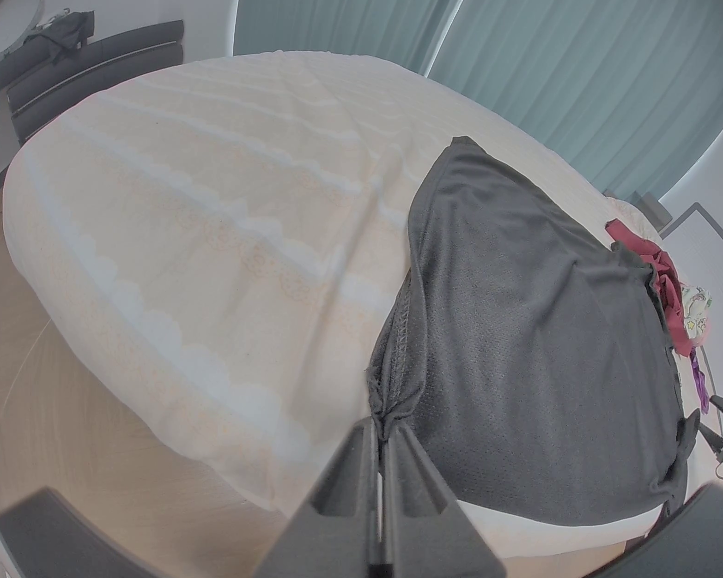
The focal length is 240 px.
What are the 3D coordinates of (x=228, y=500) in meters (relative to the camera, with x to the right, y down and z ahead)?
(-0.067, 0.102, 0.084)

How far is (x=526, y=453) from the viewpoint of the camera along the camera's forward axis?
0.305ft

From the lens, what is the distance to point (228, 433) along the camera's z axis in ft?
0.269

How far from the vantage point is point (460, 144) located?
29.2 cm

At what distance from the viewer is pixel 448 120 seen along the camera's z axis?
422 millimetres

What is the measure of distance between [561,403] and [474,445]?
3.00 inches

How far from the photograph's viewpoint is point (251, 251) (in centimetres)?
12.3

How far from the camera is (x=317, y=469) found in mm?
81

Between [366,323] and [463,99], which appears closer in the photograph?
[366,323]

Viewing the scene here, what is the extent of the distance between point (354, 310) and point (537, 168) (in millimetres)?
653

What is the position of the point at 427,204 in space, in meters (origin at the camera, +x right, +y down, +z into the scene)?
(0.051, -0.068, 0.182)

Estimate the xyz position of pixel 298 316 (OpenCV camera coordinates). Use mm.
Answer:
(-30, 13, 111)

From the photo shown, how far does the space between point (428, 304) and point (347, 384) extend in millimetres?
58

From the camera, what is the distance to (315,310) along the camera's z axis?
4.51 inches

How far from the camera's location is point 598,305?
181 millimetres

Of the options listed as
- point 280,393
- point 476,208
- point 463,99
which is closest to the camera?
point 280,393

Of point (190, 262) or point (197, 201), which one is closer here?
point (190, 262)

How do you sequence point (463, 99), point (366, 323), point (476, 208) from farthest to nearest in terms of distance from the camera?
point (463, 99) → point (476, 208) → point (366, 323)

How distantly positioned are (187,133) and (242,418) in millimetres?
247

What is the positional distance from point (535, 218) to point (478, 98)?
146.9cm

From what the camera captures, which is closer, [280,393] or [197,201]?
[280,393]

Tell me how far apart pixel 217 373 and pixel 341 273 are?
0.077 meters

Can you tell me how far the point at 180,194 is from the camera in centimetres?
13.3
